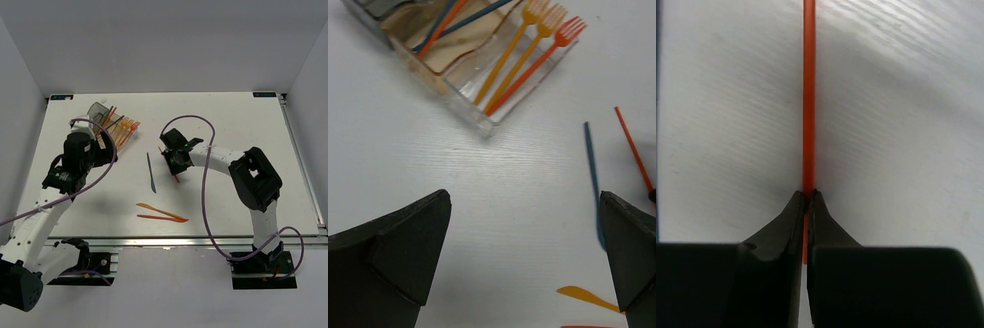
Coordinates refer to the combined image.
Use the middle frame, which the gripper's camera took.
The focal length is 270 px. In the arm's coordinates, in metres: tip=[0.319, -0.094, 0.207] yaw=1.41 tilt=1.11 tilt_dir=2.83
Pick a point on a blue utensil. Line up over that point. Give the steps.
Blue utensil: at (593, 178)
Spot straight below the gripper: (482, 211)
Error right in the image ≈ 0.151 m
Error up in the image ≈ 0.049 m
Image right, in the arm's axes = (cos(yaw), sin(yaw)) = (cos(1.41), sin(1.41)) = (0.160, 0.987)
Image up, in the arm's axes = (-sin(yaw), cos(yaw)) = (-0.987, 0.160)
Move = error right * image right + error up * image up = 0.151 * (0.160, 0.987) + 0.049 * (-0.987, 0.160) = (-0.024, 0.157) m
New position = tip + move = (0.319, -0.094) + (-0.024, 0.157) = (0.295, 0.063) m
Distance to move = sqrt((-0.024)^2 + 0.157^2) = 0.159 m
Lined up before moving (within 0.02 m)? 0.159 >= 0.02, so no
